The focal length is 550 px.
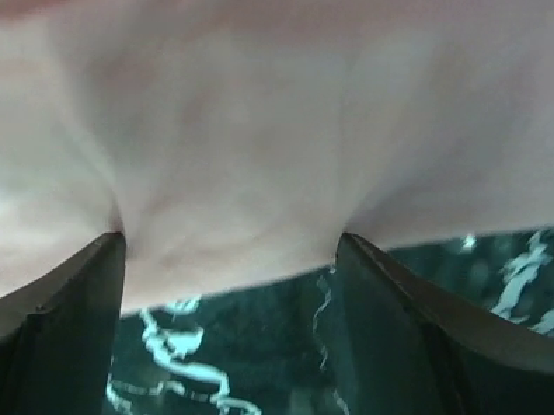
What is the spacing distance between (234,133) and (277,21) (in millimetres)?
29

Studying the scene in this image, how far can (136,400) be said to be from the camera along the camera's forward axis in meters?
0.254

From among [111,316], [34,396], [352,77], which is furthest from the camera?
[111,316]

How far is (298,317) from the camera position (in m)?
0.195

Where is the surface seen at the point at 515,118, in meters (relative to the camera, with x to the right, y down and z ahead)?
(0.052, -0.020, 0.122)

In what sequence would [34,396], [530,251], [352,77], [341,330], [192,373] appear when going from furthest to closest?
[192,373] > [341,330] > [530,251] > [352,77] > [34,396]

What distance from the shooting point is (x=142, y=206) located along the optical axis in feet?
0.465

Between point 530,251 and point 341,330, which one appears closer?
point 530,251

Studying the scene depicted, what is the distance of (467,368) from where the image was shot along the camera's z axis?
0.072 m

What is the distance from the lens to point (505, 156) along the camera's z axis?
0.426 ft

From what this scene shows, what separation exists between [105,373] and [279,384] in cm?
12.1

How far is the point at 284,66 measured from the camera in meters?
0.111

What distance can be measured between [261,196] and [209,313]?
0.224ft

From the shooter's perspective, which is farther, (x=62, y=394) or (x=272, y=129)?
(x=272, y=129)

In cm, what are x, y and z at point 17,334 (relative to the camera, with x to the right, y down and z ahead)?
(-3.9, 1.9, 8.0)

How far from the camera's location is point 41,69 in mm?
110

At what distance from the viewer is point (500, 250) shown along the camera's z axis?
165mm

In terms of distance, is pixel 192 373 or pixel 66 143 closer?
pixel 66 143

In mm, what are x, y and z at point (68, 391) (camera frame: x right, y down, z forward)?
(-39, 34, 101)

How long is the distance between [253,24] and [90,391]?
0.274 feet

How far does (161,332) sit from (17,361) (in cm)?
12.8

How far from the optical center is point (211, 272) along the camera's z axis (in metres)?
0.163

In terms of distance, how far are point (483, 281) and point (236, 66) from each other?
112 millimetres
